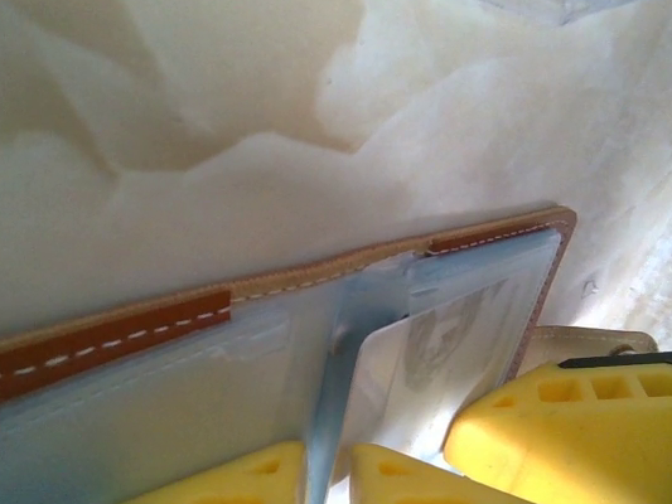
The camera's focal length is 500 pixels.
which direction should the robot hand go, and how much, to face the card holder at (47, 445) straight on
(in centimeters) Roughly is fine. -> The horizontal and vertical correction to target the card holder at (47, 445) is 4 centimeters to the left and 3 centimeters up.
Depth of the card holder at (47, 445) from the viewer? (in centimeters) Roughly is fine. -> Along the camera's viewing axis, the card holder at (47, 445) is 6 centimeters out.
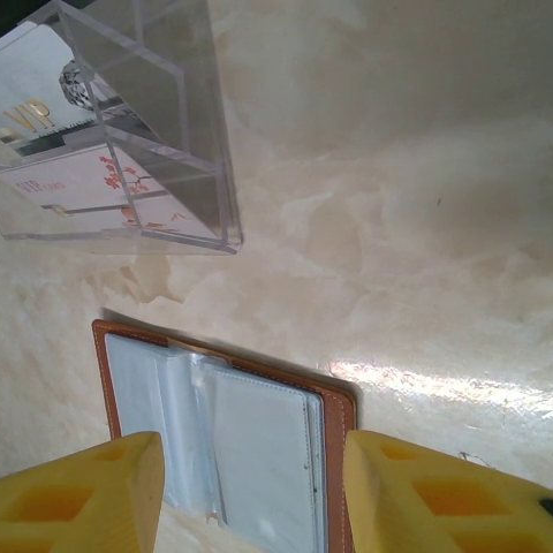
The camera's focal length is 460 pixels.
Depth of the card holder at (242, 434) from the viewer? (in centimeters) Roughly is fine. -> Along the camera's viewing axis, the card holder at (242, 434) is 20 centimeters out.
